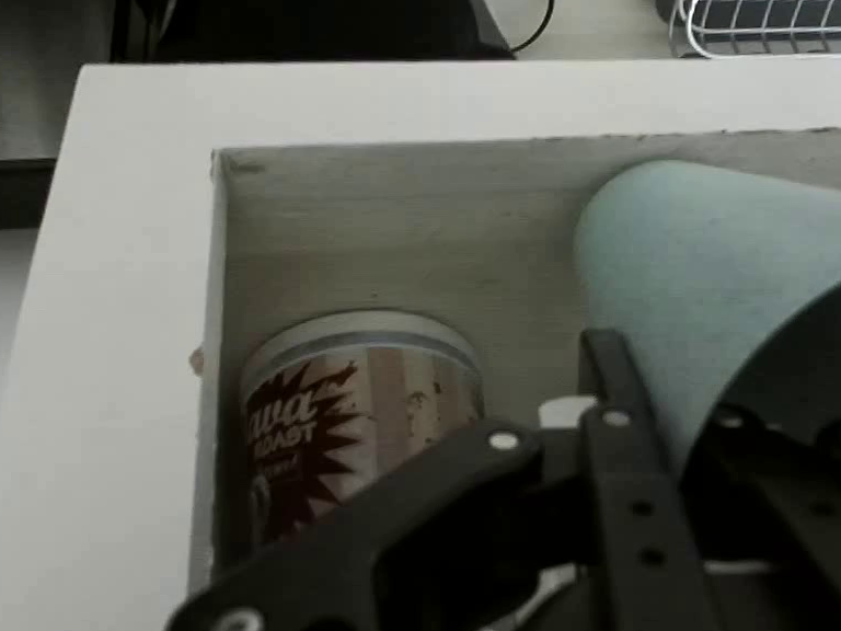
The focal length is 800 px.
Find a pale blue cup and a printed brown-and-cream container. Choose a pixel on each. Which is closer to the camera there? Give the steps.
Pale blue cup: pixel (704, 254), depth ≈ 15.7 cm
Printed brown-and-cream container: pixel (361, 420), depth ≈ 25.3 cm
Depths: 15.7 < 25.3
Answer: pale blue cup
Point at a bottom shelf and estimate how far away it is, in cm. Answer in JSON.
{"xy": [431, 245], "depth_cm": 25.9}
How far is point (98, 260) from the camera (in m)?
0.19
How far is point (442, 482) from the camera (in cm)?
11.0
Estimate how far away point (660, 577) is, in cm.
8.5
